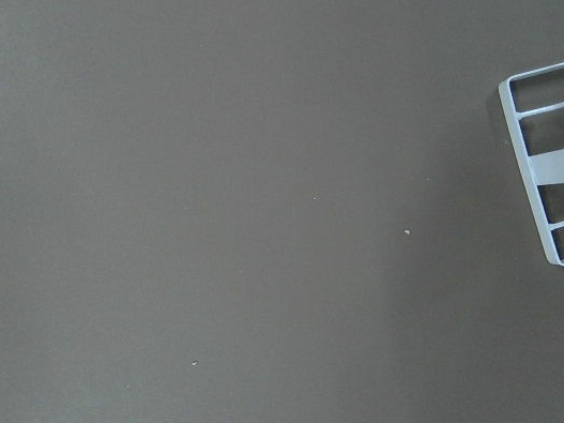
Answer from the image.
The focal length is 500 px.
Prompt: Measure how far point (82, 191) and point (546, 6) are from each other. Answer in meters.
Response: About 0.349 metres apart.

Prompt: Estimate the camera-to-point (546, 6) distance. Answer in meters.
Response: 0.349 metres, roughly.

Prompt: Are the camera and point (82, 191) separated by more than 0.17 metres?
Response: Yep.

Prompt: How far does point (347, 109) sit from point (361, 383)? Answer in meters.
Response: Approximately 0.192 metres.

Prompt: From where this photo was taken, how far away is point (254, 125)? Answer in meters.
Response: Roughly 0.352 metres from the viewpoint.

